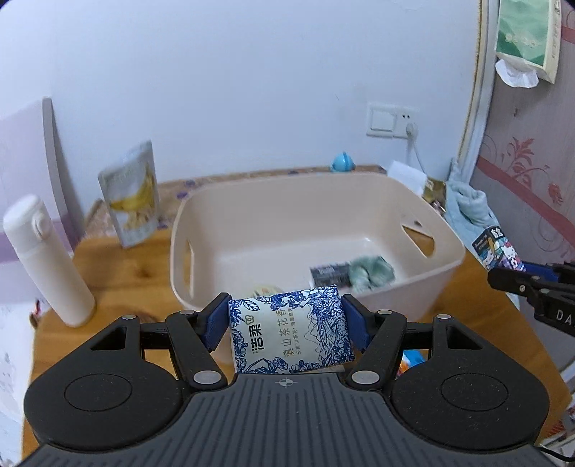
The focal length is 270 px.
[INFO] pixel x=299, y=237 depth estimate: 40.8 centimetres
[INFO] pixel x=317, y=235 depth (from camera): 41.3 centimetres
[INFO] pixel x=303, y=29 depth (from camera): 45.8 centimetres
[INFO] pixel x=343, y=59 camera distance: 51.7 centimetres
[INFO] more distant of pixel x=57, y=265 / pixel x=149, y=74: Pixel x=149, y=74
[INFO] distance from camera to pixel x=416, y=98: 60.6 centimetres
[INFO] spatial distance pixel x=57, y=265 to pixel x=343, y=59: 66.4 centimetres
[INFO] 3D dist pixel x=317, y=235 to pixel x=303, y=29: 44.9 centimetres
